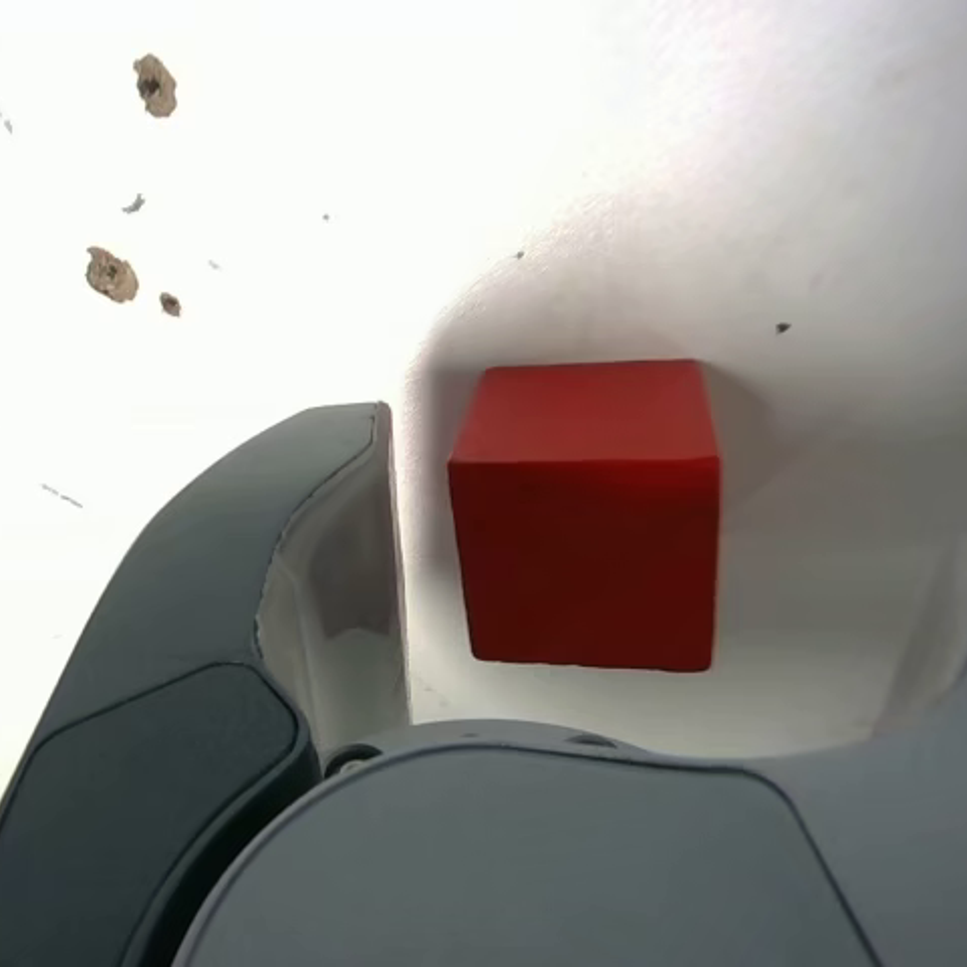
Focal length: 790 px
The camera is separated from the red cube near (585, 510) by 11.8 centimeters.
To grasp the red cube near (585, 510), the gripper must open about 3.9 centimeters.
